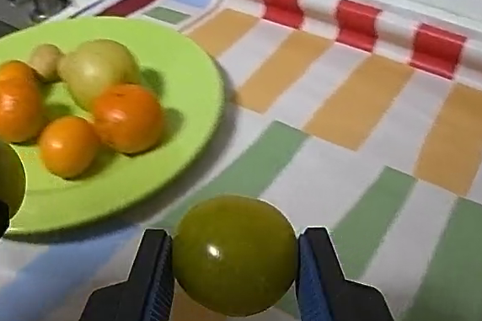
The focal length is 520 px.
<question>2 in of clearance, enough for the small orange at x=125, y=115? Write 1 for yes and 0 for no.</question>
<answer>1</answer>
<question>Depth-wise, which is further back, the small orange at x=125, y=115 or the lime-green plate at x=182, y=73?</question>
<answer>the lime-green plate</answer>
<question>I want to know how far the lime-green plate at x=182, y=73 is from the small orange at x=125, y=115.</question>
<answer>Around 82 mm.</answer>
